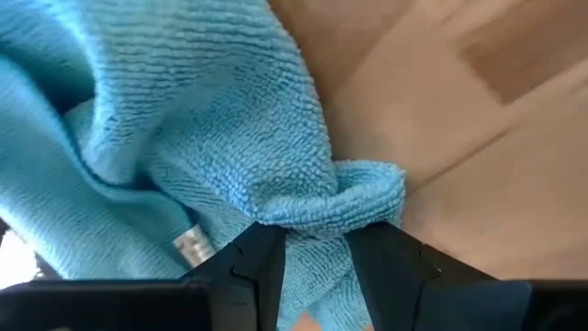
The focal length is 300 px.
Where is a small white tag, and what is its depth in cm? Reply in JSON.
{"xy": [193, 244], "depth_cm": 11.2}
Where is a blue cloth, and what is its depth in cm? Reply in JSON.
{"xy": [163, 137], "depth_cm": 9.2}
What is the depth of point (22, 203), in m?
0.109
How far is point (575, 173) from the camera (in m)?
0.072
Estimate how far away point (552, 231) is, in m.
0.081
